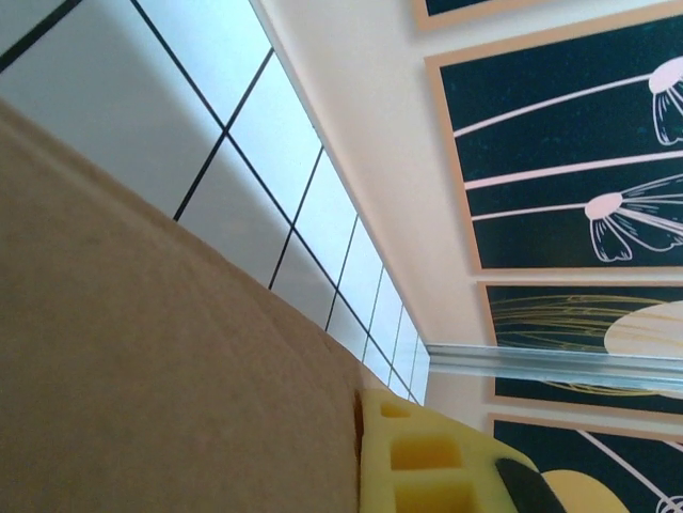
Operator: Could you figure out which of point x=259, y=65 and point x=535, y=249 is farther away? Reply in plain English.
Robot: That would be point x=535, y=249.
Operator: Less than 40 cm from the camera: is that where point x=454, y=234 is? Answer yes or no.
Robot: no
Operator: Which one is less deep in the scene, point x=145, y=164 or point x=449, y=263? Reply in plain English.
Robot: It looks like point x=145, y=164 is nearer.
